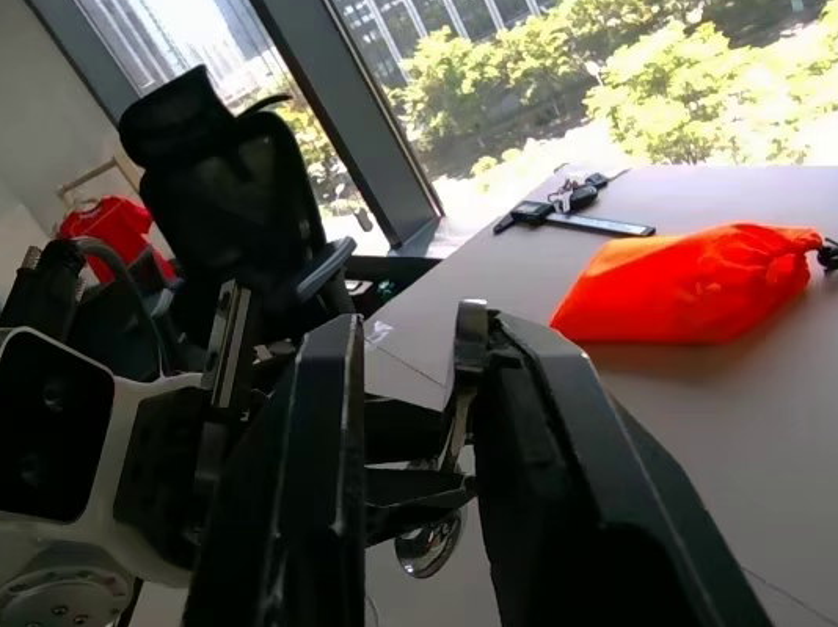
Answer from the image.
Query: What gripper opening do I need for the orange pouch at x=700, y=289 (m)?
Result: 0.080m
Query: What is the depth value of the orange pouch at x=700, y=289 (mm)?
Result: 452mm
